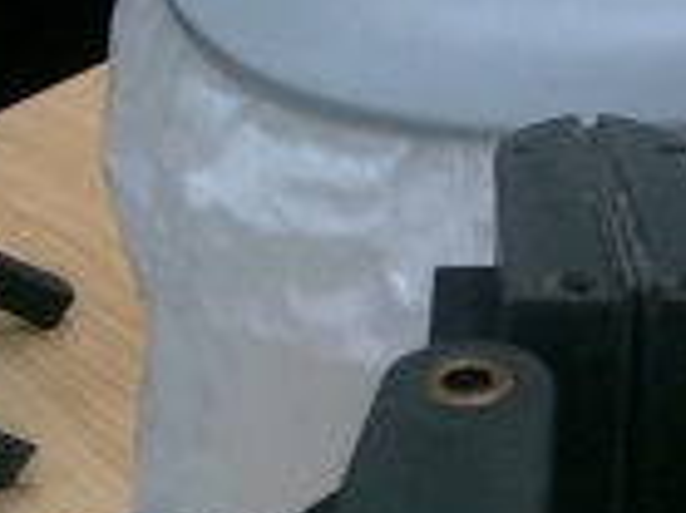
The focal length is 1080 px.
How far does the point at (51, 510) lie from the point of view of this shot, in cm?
Roughly 42.6 centimetres.
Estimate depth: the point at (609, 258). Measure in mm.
Roughly 82 millimetres.
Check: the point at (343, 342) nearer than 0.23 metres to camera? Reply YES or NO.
YES.
